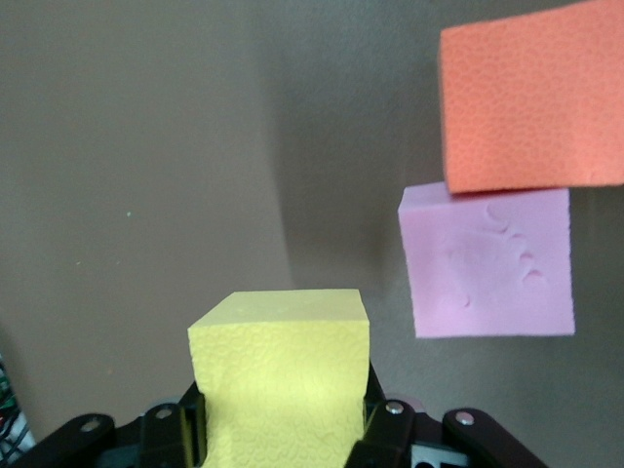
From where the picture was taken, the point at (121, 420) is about 13.5 inches away.
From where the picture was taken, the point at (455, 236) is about 6.1 inches away.
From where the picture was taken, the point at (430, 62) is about 7.5 inches away.
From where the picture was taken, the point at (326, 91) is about 8.3 inches away.
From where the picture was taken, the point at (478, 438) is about 3.8 inches away.
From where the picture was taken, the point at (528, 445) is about 9.3 inches away.
